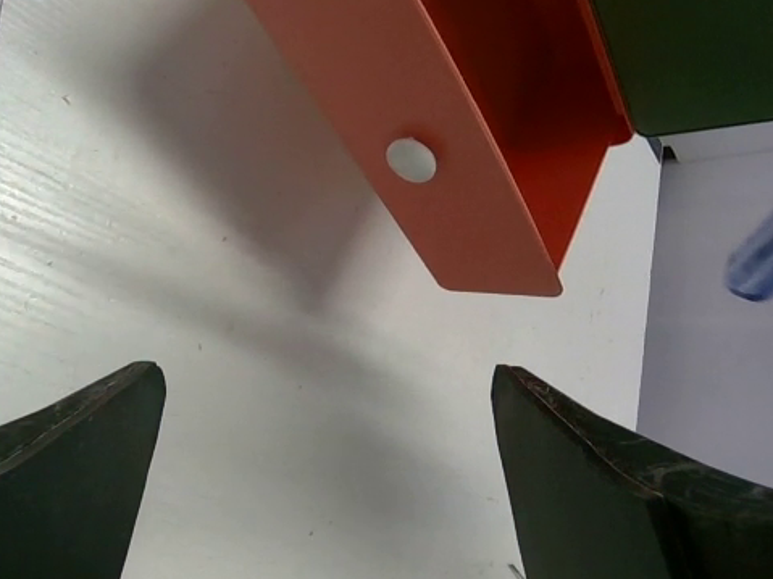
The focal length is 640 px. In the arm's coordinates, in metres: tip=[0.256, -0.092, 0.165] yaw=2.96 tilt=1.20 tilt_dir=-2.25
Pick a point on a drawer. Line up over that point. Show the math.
Drawer: pixel (409, 157)
Where the gripper would land: (32, 368)
Offset right in the picture ≈ 0.095 m
Offset up in the picture ≈ 0.085 m
Picture right, in the arm's axes = (cos(yaw), sin(yaw)) = (cos(2.96), sin(2.96)) = (-0.984, 0.181)
Picture up, in the arm's axes = (-sin(yaw), cos(yaw)) = (-0.181, -0.984)
Move = offset right × picture right + offset up × picture up = 0.095 × (-0.984, 0.181) + 0.085 × (-0.181, -0.984) = (-0.109, -0.066) m
Target = tip + move = (0.256, -0.092) + (-0.109, -0.066) = (0.147, -0.158) m
Distance to move = √((-0.109)² + (-0.066)²) = 0.127 m
Lined up before moving (within 0.02 m)? 0.127 ≥ 0.02, so no
